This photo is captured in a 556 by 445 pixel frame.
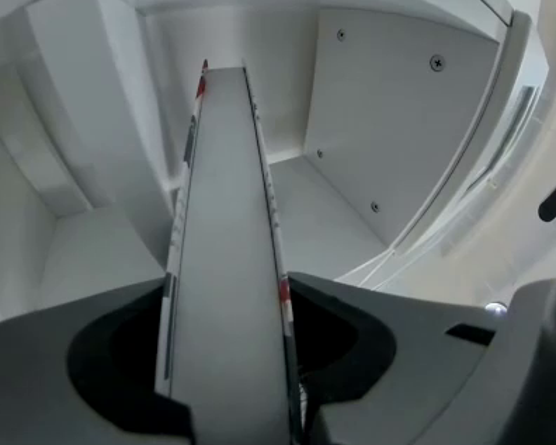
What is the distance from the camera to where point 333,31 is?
0.207 m

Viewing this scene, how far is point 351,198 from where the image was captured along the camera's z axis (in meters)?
0.327

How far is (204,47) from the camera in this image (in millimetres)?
191

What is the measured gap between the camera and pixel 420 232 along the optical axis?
260mm

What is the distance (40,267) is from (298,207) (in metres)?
0.400

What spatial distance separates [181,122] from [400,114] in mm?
275

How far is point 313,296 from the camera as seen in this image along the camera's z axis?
7.7 centimetres

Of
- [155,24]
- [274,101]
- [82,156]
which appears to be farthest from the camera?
[274,101]

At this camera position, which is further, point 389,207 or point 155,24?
point 389,207

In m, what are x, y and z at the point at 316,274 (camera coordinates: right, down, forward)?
(0.047, 0.063, 0.265)

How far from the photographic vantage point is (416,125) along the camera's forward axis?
0.623 ft

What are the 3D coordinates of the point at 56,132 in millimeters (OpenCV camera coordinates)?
(-284, -104, 164)

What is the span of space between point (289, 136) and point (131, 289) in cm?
36.1

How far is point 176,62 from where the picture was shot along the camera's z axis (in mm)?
189

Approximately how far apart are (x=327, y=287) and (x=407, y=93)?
21.0 cm

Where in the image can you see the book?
(225,280)

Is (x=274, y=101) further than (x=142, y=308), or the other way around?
(x=274, y=101)

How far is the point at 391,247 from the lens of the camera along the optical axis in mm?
295
